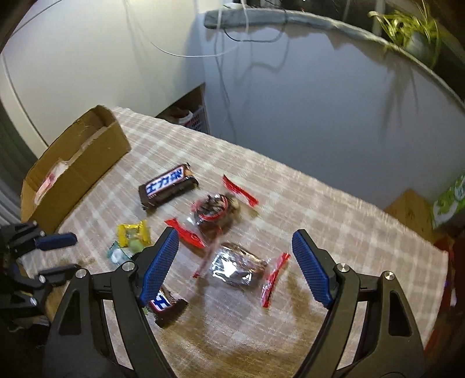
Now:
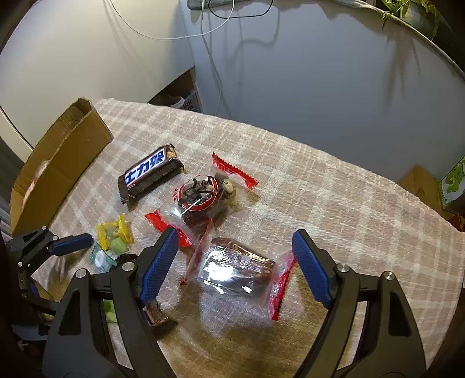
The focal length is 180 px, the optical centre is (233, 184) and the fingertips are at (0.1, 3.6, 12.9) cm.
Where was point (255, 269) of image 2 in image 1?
[253, 266]
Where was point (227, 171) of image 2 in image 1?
[234, 191]
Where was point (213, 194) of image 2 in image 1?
[224, 208]
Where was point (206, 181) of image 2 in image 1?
[218, 198]
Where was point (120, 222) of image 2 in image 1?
[141, 225]
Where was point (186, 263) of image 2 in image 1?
[196, 262]
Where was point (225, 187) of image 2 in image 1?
[233, 203]
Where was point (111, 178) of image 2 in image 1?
[130, 186]
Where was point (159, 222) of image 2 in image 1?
[177, 228]
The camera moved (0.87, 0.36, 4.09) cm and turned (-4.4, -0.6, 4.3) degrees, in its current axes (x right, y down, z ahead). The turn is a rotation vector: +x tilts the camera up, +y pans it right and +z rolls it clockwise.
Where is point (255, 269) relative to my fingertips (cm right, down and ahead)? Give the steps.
Match in image 1: (253, 266)
Lens distortion: too large to triangulate
Depth by eye ≈ 10.2 cm
Right of the camera ≈ 1.4 cm
Down from the camera ≈ 5.3 cm
Offset = (right, down, depth) − fingertips = (1.4, 5.3, 10.2) − (0.1, 3.6, 12.9) = (1.3, 1.7, -2.7) cm
Would the fingertips close on that exact spot? maybe
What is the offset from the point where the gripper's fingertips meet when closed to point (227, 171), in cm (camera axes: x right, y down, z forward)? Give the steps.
Match in image 1: (234, 191)
Lens distortion: small
Without the rotation = (234, 191) rotated by (4.4, 0.6, -4.3) degrees = (236, 177)
Parallax in x = 236 − 227 = 9 px, too small to triangulate
Depth by eye ≈ 15.3 cm
Right of the camera = (x − centre x) × depth ÷ focal length = (227 − 233) × 15.3 ÷ 180 = -0.5 cm
Down from the camera = (y − centre y) × depth ÷ focal length = (171 − 184) × 15.3 ÷ 180 = -1.1 cm
Offset = (right, down, depth) − fingertips = (-0.5, -1.1, 15.3) − (0.1, 3.6, 12.9) = (-0.6, -4.7, 2.4) cm
Would the fingertips close on that exact spot? no
